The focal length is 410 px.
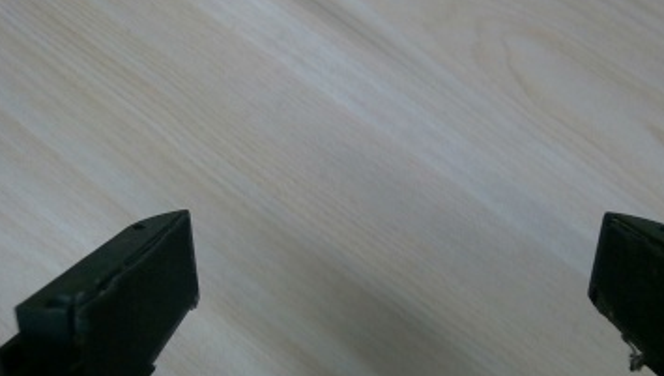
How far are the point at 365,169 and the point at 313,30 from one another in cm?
6.5

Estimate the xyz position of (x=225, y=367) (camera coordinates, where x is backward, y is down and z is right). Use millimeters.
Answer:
(-140, 62, -36)

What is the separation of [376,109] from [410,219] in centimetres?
4.7

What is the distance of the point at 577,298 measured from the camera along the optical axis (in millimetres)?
142

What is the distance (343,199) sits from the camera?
0.507ft

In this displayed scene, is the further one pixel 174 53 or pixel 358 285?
pixel 174 53

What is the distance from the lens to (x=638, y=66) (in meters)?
0.168

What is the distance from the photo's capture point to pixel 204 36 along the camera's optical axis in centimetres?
17.5

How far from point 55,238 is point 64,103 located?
0.178ft

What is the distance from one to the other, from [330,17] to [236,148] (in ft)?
0.229

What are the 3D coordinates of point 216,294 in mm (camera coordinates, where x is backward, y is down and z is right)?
(-146, 38, -41)

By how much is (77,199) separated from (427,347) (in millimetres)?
140

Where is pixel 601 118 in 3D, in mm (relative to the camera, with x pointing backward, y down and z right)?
(-162, -29, 111)

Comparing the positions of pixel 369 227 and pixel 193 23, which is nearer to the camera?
pixel 369 227

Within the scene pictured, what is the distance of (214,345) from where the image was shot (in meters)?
0.142

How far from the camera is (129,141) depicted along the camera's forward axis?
16.3cm

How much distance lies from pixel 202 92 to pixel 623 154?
0.172 m

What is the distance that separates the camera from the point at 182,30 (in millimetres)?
176

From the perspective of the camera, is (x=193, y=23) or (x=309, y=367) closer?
(x=309, y=367)

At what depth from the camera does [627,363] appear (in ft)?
0.446

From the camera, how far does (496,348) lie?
13.9 cm
